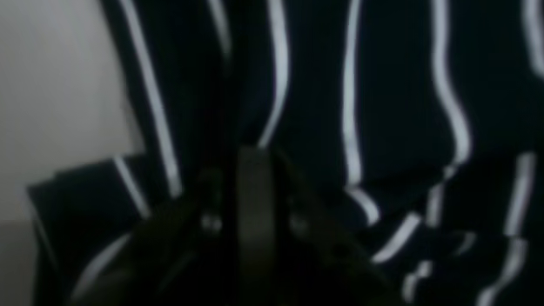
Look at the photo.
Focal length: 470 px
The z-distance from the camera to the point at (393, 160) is 5.4 in.
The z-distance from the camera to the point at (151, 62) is 5.5 in.
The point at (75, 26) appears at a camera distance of 5.8 in.
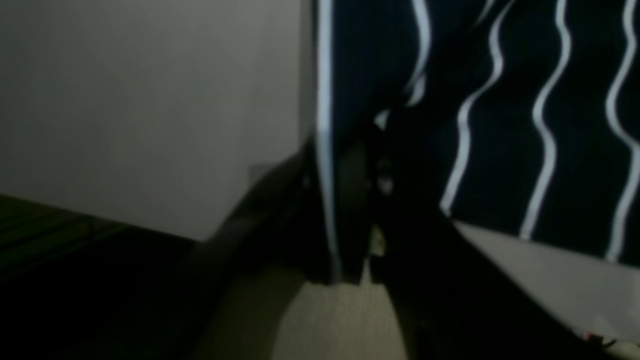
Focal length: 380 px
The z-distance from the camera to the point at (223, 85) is 7.9 in.
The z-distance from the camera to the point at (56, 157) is 10.3 in.
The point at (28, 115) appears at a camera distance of 10.4 in.
